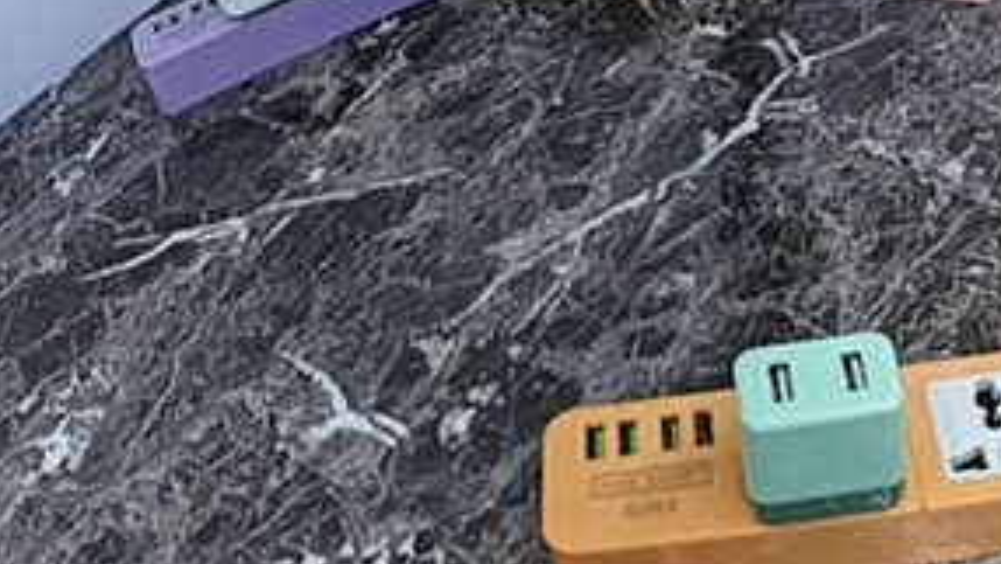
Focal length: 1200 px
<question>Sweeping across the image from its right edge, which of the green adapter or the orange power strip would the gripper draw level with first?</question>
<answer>The green adapter</answer>
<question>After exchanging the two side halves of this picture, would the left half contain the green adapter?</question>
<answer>Yes</answer>
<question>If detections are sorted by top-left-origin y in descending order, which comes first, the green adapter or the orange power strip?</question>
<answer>The orange power strip</answer>
